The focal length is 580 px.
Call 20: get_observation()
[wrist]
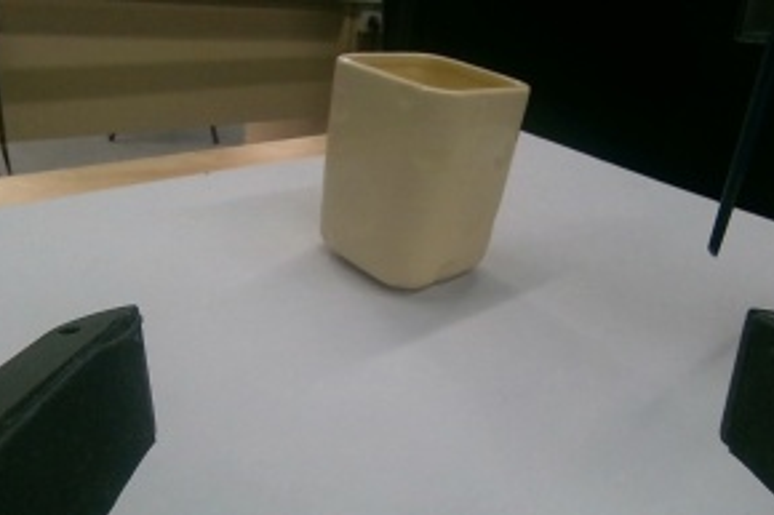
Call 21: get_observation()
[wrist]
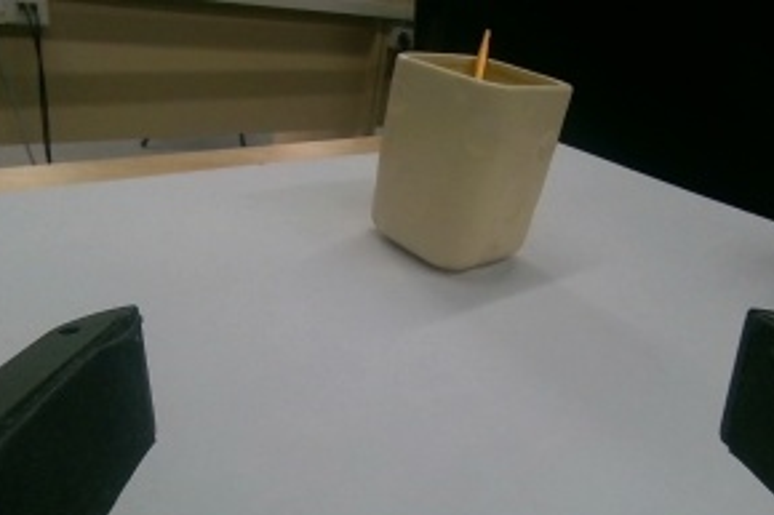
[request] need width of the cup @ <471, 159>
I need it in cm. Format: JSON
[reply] {"result_cm": 9.9}
